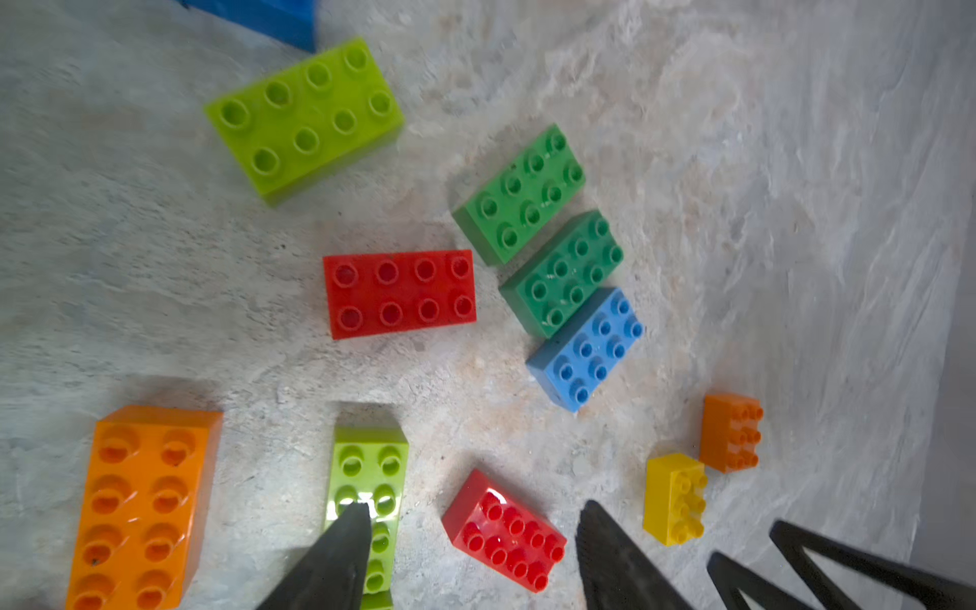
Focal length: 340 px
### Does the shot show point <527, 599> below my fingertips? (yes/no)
Yes.

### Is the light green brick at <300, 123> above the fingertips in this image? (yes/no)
Yes.

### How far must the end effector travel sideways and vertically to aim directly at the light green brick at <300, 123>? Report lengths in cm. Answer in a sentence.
Go 6.3 centimetres left and 9.2 centimetres up.

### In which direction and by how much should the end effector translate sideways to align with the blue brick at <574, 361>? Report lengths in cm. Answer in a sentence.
That's 5.2 centimetres right.

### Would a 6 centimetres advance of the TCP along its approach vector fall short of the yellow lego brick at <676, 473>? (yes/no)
yes

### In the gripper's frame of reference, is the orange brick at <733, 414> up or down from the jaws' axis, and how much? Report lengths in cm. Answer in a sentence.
The up/down move of the end effector in its own frame that lines it up with the orange brick at <733, 414> is 6.9 centimetres down.

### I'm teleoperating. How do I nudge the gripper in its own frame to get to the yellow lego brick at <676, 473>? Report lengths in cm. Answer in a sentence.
The gripper should go 12.8 centimetres right, 9.1 centimetres down and 8.9 centimetres forward.

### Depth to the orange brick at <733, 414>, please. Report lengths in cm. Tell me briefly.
Roughly 23.0 centimetres from the viewpoint.

